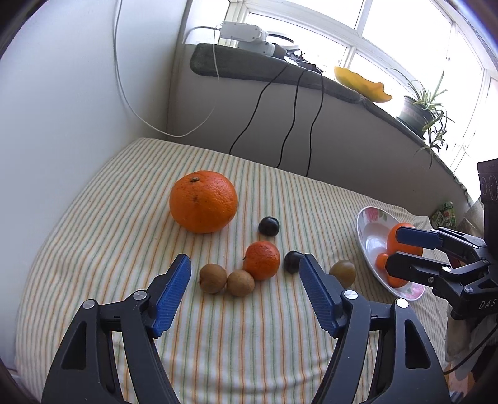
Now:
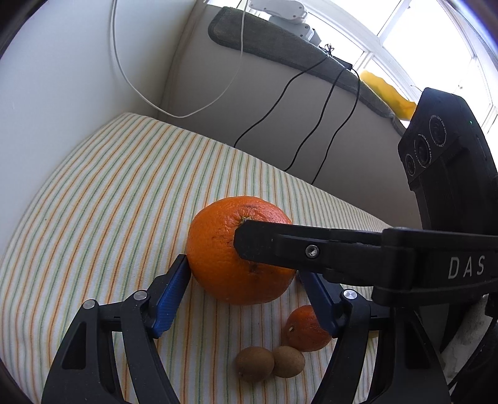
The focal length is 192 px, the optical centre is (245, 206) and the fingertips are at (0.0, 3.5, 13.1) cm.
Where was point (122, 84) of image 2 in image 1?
[133, 118]
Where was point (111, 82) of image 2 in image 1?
[125, 118]
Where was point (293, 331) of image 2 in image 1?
[248, 258]
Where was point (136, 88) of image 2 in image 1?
[144, 119]
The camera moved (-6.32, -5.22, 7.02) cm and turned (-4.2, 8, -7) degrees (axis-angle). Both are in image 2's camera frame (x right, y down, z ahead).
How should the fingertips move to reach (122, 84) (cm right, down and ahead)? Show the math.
Match in image 1: (133, 118)
Lens distortion: too large to triangulate
Depth by eye ≈ 16.6 cm
Right of the camera ≈ -15.4 cm
Down from the camera ≈ -15.3 cm
Offset = (right, down, depth) - fingertips = (-15.4, -15.3, 16.6) - (0.0, 3.5, 13.1) = (-15.4, -18.8, 3.5) cm
Between the fingers? no
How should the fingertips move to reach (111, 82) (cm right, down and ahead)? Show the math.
Match in image 1: (125, 118)
Lens distortion: too large to triangulate
Depth by eye ≈ 14.2 cm
Right of the camera ≈ -15.1 cm
Down from the camera ≈ -14.0 cm
Offset = (right, down, depth) - fingertips = (-15.1, -14.0, 14.2) - (0.0, 3.5, 13.1) = (-15.1, -17.5, 1.1) cm
Between the fingers? no
